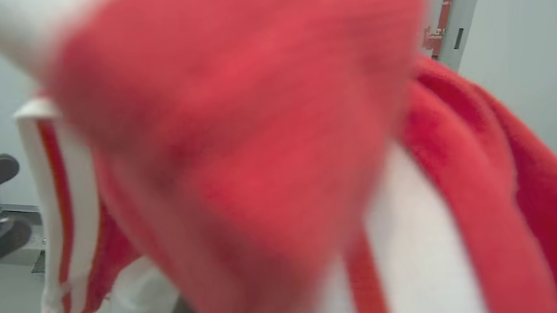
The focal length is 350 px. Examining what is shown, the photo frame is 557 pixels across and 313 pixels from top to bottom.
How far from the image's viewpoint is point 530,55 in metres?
0.638

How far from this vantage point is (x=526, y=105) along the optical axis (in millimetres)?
680

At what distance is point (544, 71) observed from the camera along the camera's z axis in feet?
2.132

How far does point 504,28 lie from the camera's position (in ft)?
2.032

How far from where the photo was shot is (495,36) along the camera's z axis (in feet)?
2.055

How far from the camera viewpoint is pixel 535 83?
2.169ft

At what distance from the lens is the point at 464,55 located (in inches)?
25.31
